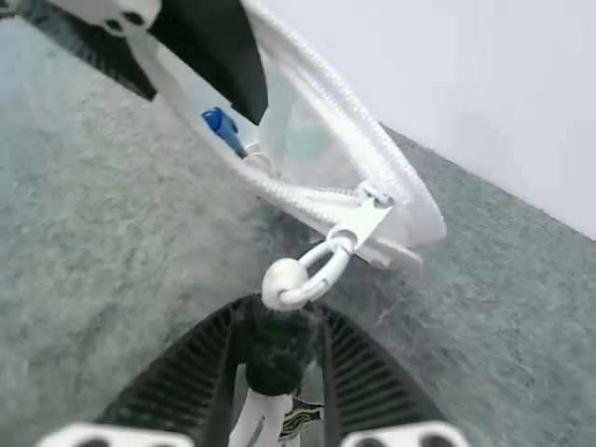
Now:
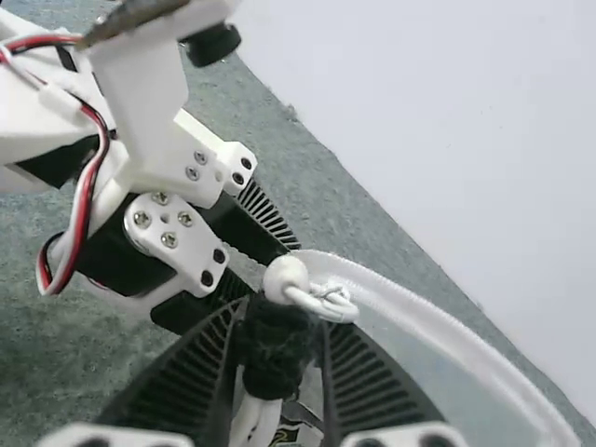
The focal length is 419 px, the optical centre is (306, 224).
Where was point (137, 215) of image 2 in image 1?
out of view
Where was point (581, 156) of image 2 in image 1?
out of view
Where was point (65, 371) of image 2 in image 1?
out of view
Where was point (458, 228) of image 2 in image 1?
[558, 151]
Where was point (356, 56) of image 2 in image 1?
out of view
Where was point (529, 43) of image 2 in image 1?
out of view
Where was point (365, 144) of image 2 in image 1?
[395, 77]
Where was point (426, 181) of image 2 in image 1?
[493, 99]
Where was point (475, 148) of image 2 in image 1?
[556, 30]
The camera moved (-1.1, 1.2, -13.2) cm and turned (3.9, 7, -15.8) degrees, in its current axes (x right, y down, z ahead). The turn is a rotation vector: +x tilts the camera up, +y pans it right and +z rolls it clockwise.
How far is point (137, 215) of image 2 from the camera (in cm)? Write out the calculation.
Same point in image 1: out of view, so can't triangulate
Depth: about 12.7 cm
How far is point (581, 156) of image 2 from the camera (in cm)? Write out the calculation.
Same point in image 1: out of view, so can't triangulate
Depth: about 43.4 cm
